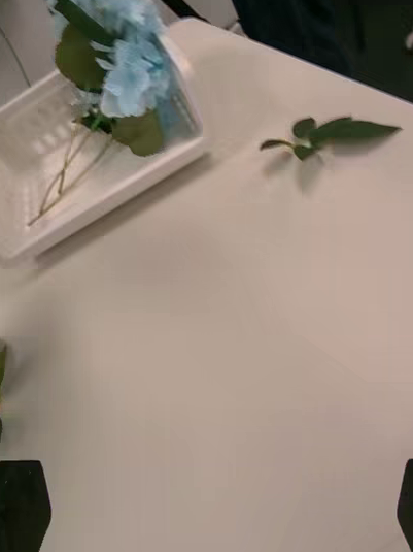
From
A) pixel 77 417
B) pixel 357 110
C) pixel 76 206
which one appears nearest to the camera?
pixel 77 417

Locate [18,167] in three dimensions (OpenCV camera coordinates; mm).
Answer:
(-332, -191, 712)

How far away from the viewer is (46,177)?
691mm

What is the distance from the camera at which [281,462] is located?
32.4 cm

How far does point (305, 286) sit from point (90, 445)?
265 mm

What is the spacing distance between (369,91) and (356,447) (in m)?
0.42

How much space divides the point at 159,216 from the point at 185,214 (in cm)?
4.1

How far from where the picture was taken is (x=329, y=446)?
0.32 metres

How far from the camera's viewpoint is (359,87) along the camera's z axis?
509 millimetres

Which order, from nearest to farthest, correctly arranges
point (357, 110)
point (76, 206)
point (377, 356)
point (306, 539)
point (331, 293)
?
point (306, 539) < point (377, 356) < point (331, 293) < point (357, 110) < point (76, 206)

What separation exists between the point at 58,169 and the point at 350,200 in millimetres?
495

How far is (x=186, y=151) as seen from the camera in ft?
1.72

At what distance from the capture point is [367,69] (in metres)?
1.60

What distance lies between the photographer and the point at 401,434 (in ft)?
0.98

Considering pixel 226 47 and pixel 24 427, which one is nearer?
pixel 24 427

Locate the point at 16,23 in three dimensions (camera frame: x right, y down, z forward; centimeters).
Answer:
(-80.6, -107.5, 170.3)

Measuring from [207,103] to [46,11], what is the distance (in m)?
1.58

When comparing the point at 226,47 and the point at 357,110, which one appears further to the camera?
the point at 226,47

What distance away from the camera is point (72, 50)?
21.18 inches

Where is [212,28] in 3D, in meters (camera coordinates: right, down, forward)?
(0.012, -0.468, 0.753)

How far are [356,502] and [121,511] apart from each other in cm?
20.1

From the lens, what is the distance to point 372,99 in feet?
1.60

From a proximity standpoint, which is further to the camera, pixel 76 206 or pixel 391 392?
pixel 76 206
